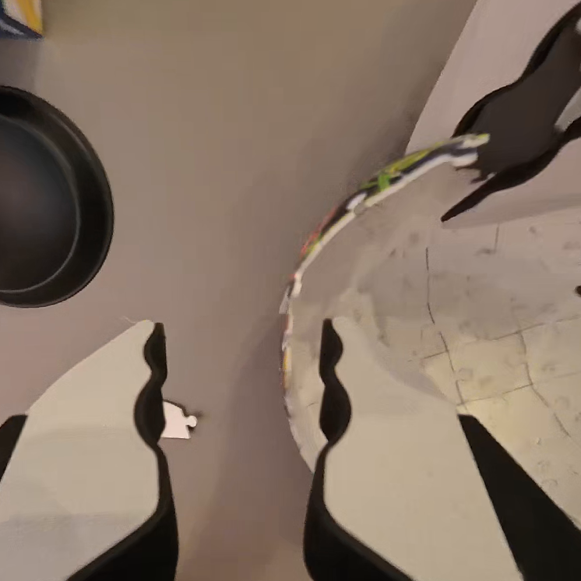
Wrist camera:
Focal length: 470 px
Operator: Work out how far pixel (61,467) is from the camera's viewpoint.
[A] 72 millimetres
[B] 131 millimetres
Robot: [A]
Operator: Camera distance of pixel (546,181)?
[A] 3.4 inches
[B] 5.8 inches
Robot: [B]
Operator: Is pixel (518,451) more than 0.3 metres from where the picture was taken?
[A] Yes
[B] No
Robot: [B]
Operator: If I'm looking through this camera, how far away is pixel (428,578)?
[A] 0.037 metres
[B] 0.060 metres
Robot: [B]
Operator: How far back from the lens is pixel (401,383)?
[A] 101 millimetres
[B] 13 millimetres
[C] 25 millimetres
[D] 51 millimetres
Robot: [A]
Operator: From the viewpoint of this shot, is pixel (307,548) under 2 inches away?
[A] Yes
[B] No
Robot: [B]
